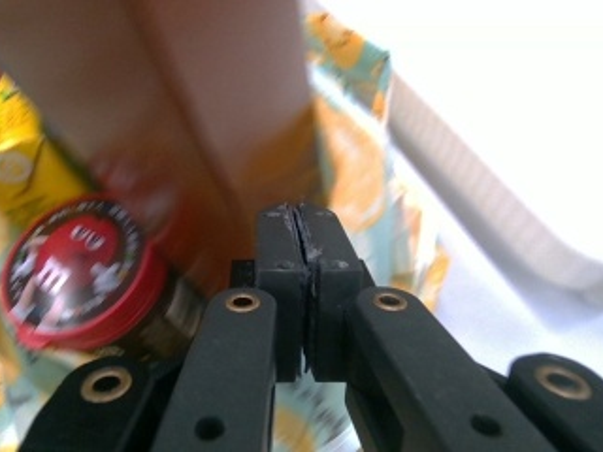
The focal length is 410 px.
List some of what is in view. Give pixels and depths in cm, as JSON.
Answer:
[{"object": "red-lidded can", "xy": [83, 274], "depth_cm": 15.1}]

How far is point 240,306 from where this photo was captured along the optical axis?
72 mm

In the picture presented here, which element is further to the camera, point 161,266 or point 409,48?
point 409,48

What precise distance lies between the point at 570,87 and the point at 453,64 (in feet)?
0.238

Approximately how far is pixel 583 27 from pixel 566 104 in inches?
3.17

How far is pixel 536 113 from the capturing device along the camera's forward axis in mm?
264

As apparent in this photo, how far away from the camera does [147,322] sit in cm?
16.1

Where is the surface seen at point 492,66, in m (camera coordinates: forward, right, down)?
(0.291, 0.131, -0.109)

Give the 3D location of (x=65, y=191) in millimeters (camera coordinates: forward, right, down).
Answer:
(172, -104, -15)

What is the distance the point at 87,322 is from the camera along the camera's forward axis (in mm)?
142

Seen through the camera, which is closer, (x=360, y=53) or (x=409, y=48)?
(x=360, y=53)

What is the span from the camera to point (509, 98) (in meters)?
0.274

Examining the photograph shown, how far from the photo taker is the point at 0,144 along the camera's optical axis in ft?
0.484

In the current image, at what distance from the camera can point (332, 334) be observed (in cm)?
8.0

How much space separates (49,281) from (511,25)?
34.3 centimetres

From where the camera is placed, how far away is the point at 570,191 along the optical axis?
23.3 cm

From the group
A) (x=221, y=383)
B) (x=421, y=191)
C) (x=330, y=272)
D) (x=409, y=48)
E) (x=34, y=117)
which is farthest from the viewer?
(x=409, y=48)

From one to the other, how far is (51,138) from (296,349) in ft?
0.441
